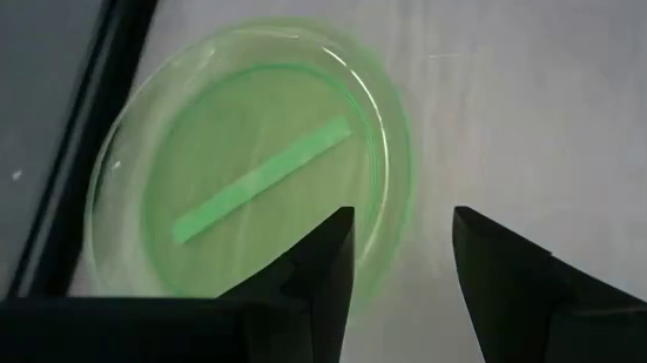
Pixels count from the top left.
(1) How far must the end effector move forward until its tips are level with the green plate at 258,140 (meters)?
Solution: About 0.069 meters.
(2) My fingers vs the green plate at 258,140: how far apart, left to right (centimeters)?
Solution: Left: 6.0 centimeters.
